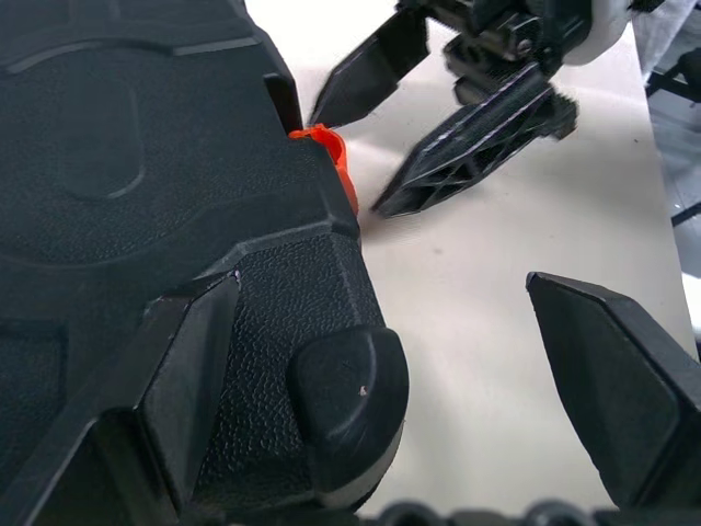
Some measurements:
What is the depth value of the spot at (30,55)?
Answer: Approximately 0.139 metres.
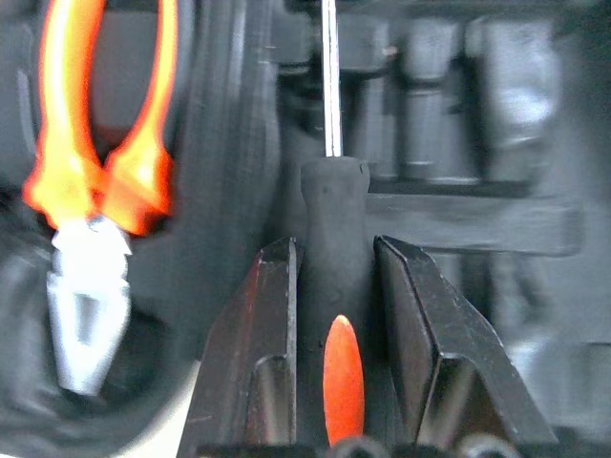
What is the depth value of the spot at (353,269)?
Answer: Approximately 0.083 metres.
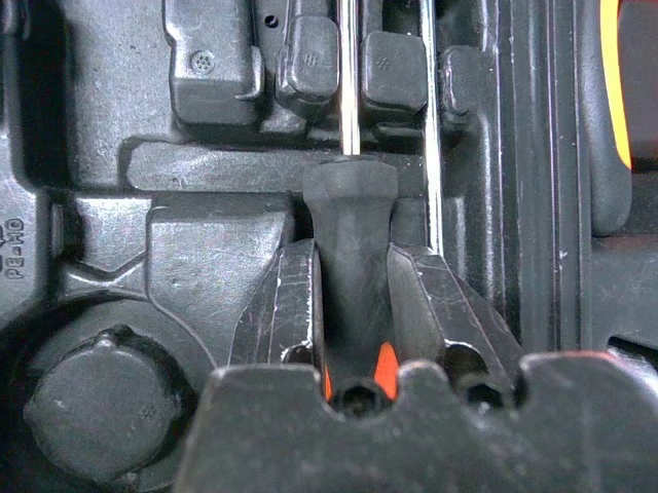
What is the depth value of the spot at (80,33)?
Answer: Approximately 0.098 metres.
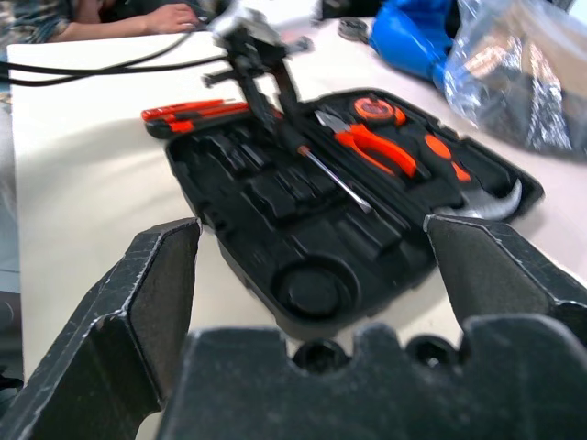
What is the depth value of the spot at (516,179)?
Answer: Approximately 0.333 metres.
